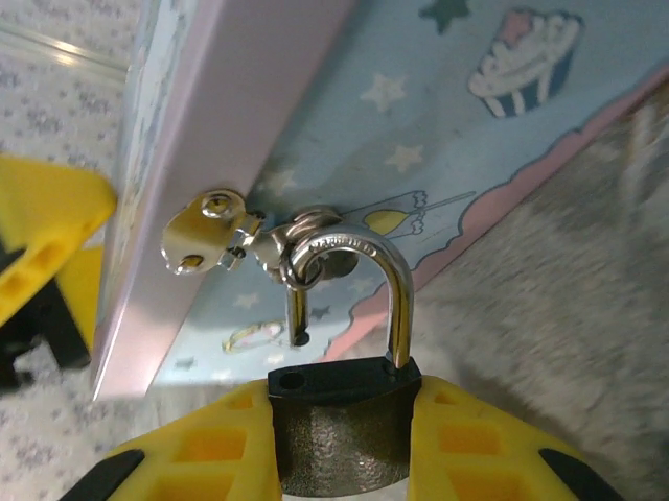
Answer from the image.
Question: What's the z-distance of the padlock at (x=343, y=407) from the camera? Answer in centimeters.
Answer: Somewhere near 7.7 cm.

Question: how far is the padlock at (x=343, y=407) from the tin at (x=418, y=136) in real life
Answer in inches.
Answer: About 2.0 in, straight-line.

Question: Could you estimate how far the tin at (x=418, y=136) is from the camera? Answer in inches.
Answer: Roughly 2.7 in.

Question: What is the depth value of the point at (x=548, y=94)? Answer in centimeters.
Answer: Around 6.8 cm.

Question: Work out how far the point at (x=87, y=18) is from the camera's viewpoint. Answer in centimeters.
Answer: I'd say 62.2 cm.

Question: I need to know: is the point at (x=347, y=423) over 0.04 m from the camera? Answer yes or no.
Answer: Yes.

